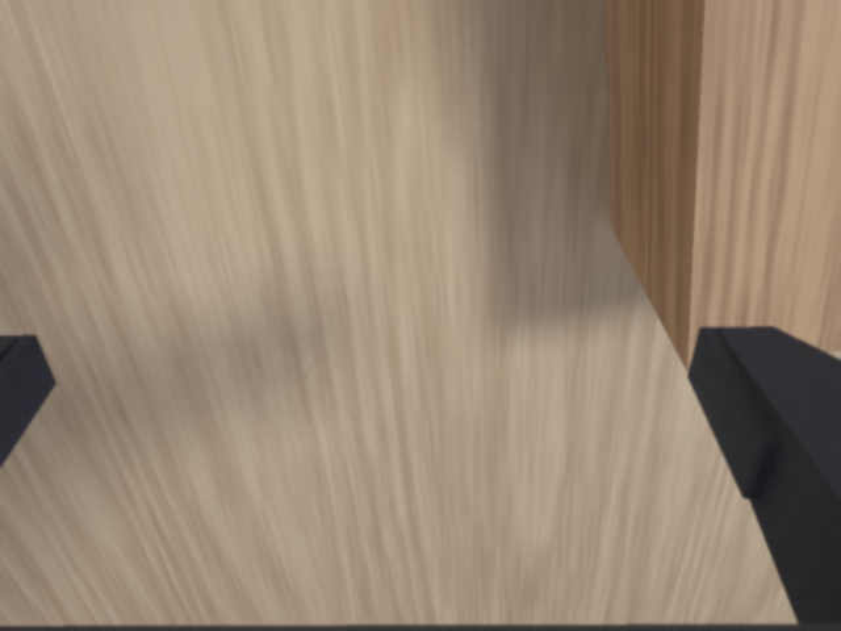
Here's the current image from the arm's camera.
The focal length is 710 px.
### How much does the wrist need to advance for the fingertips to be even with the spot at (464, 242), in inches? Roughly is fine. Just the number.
5

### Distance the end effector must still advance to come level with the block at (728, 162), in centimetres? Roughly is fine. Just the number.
6

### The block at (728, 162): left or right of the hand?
right

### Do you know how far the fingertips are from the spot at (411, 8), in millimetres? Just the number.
140

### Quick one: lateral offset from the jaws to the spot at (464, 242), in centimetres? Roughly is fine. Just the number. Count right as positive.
2

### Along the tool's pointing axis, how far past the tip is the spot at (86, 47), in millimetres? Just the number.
136

